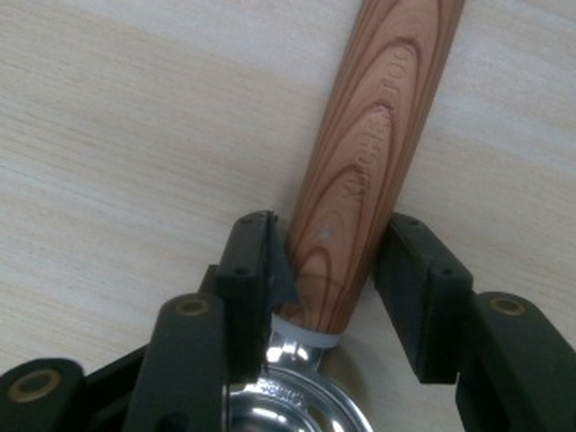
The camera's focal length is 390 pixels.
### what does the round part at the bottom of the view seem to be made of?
It looks like shiny, polished metal.

### How far does the spot at pixel <368, 260> lie from the point of view of this shot?
Somewhere near 0.090 m.

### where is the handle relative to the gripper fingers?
The handle is between the two black gripper fingers.

### The wooden handle seen at <368, 171> is how far from the camera?
0.084 m.

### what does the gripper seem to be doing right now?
It seems to be grasping, or about to grasp, a kitchen tool by its handle.

### How far apart, point to point, are the wooden handle seen at <368, 171> and the spot at pixel <368, 260>?
Roughly 0.021 m.

